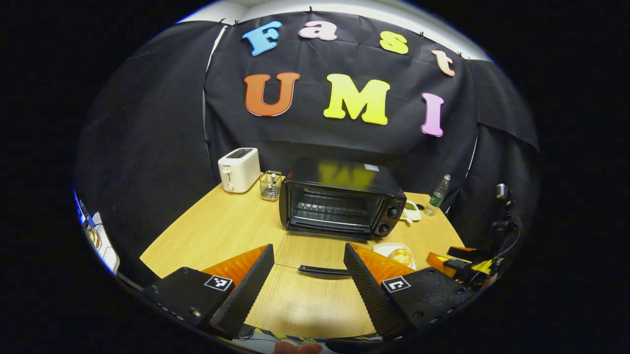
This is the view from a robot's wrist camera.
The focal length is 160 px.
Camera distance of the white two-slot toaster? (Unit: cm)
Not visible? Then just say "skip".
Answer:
About 52.9 cm from the camera.
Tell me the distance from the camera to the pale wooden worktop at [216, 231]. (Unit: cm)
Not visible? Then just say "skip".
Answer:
The depth is 39.0 cm.
